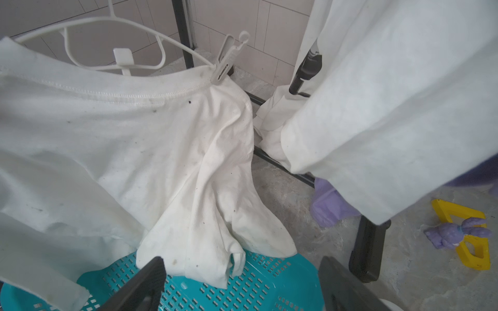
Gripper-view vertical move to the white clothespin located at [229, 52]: up
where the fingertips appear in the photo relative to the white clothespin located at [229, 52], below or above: below
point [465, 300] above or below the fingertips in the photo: below
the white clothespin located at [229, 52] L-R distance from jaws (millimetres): left by 19
